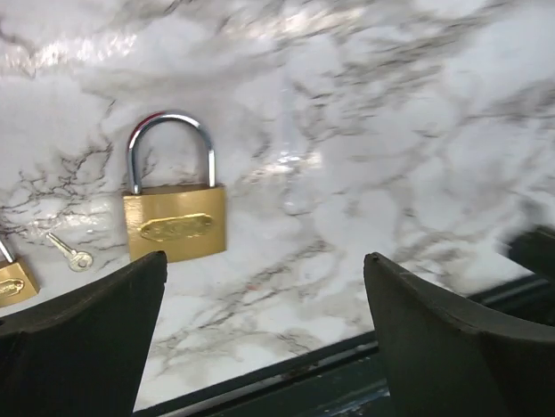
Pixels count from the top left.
the point at (x=420, y=213) vs the point at (x=338, y=32), which is further away
point at (x=420, y=213)

Pick the nearer of the point at (x=132, y=273) and the point at (x=112, y=134).
point at (x=132, y=273)

Give the depth of the point at (x=310, y=389) relative to the camera. Use cm.
35.8

I'd like the distance from the camera to the point at (x=44, y=102). Use cm.
20.0

Between the point at (x=397, y=297) and the point at (x=112, y=134), how far is it, in cm?
19.3

In three-dimensional space, how far apart are the point at (x=338, y=32) and the point at (x=420, y=213), in cm?
17.4

How far does the point at (x=397, y=297) lie from the point of view of this shot, in cm?
10.6

